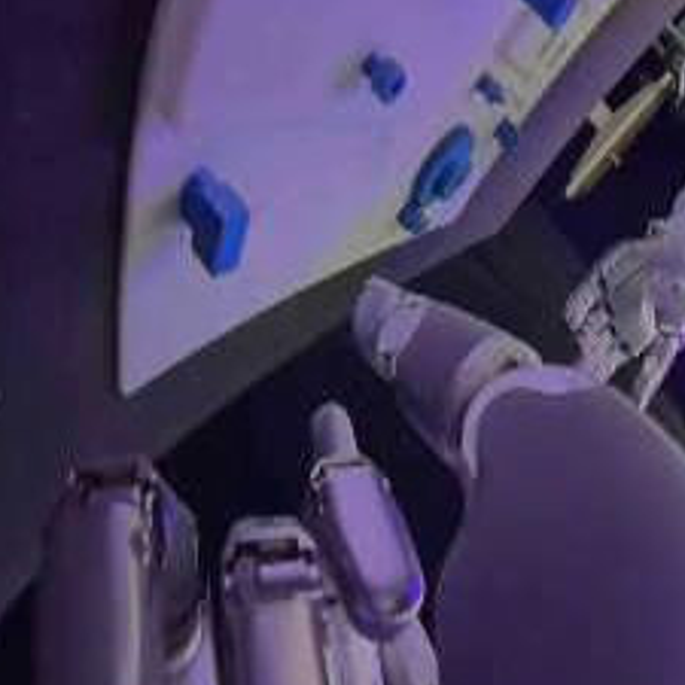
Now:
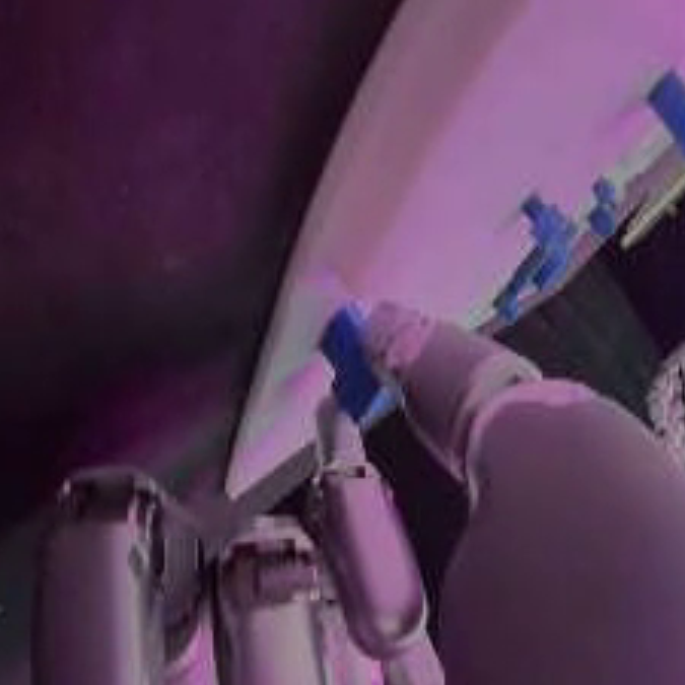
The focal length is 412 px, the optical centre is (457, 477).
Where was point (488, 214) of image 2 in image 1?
[322, 70]
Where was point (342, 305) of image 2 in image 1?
[193, 171]
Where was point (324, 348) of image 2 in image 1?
[184, 216]
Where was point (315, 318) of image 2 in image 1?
[166, 181]
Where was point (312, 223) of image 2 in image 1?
[145, 83]
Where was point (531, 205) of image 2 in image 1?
[370, 64]
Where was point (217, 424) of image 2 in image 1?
[95, 304]
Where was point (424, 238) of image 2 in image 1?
[244, 83]
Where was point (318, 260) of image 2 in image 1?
[153, 114]
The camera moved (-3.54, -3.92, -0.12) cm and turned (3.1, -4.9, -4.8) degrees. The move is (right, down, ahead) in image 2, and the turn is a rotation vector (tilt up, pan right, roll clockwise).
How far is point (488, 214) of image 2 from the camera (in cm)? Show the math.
In image 1: (322, 70)
Lens distortion: too large to triangulate
Depth ~ 11.4 cm
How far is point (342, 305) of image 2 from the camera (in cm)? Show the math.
In image 1: (193, 171)
Lens distortion: too large to triangulate
Depth ~ 11.5 cm
